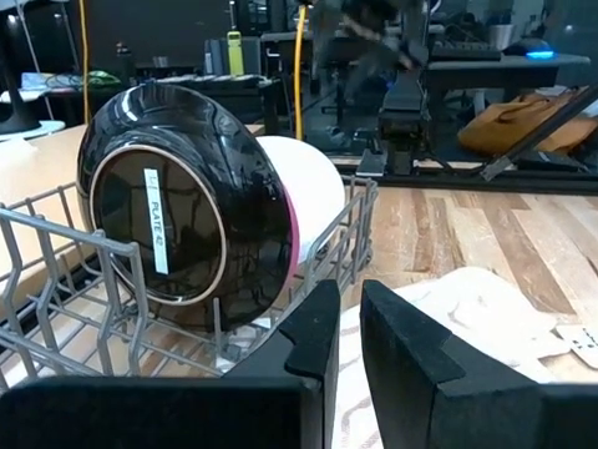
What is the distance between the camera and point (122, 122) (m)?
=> 0.31 m.
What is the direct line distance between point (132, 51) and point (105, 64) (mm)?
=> 223 mm.
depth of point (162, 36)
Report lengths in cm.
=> 287 cm.
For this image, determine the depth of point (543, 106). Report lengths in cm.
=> 164 cm.
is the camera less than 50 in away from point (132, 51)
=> No.
